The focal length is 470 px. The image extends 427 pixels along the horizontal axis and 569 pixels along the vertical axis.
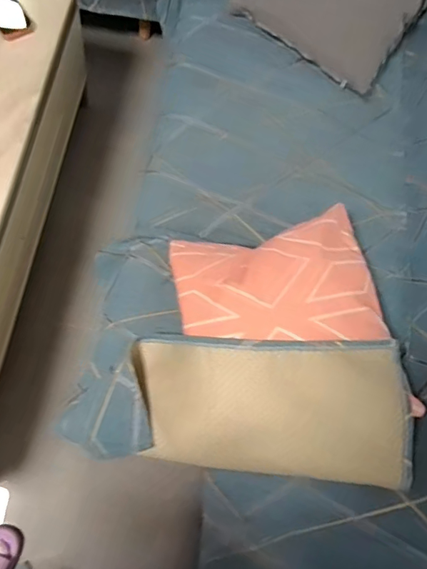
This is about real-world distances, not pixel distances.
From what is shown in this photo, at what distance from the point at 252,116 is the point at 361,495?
805 mm

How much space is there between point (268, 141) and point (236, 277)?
399 mm

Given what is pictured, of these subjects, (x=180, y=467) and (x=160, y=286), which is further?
(x=160, y=286)

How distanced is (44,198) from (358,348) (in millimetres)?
858

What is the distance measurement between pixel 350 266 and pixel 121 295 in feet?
1.483

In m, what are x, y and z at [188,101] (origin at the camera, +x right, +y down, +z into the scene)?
(-0.060, -0.427, 1.091)

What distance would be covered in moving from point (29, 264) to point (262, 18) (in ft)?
2.779

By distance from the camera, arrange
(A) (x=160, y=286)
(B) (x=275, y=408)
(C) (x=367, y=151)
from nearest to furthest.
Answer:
(B) (x=275, y=408) → (A) (x=160, y=286) → (C) (x=367, y=151)

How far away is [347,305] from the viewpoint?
821 millimetres

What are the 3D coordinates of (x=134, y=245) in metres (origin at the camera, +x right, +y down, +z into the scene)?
(-0.169, -0.083, 0.982)

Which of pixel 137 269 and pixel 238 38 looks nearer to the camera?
pixel 137 269

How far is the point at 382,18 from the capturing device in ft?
3.535

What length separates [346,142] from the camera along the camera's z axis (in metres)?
1.079

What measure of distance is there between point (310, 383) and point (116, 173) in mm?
1068

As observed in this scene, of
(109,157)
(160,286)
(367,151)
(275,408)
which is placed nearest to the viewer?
(275,408)

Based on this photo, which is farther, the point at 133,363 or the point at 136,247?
the point at 136,247

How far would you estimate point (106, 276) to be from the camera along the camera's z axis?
3.311 feet

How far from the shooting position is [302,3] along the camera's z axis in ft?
3.760

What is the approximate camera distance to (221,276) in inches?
33.11

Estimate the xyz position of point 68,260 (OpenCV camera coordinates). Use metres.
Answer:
(-0.505, -0.084, 1.579)

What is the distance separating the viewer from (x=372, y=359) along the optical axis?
79.4 centimetres

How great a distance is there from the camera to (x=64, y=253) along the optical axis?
156.4cm

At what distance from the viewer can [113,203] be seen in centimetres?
159.4
